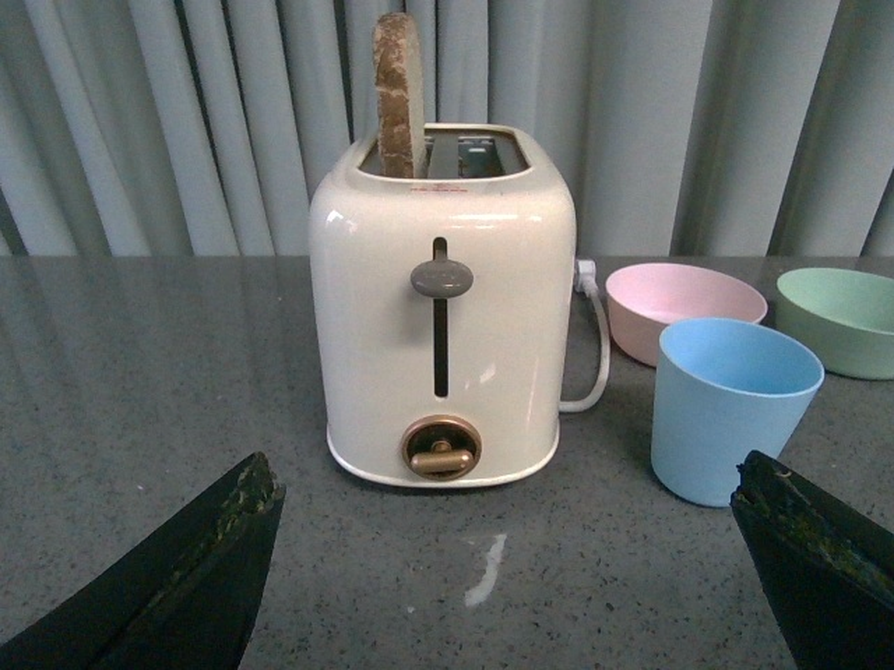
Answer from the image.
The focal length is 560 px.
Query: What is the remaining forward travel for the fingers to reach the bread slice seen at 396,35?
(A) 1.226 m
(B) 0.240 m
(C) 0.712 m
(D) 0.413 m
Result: (B)
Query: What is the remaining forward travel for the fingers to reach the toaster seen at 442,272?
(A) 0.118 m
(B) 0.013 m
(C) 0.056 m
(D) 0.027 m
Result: (A)
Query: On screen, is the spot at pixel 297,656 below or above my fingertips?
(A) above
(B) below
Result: (B)
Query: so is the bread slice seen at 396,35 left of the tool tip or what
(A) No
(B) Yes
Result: (B)
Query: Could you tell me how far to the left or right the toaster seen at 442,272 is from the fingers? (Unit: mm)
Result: 10 mm to the left
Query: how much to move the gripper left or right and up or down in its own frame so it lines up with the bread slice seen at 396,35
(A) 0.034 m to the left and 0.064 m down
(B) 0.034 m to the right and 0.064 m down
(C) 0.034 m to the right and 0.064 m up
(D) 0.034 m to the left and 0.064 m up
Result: (D)
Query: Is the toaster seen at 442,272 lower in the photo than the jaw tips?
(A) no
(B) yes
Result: (A)
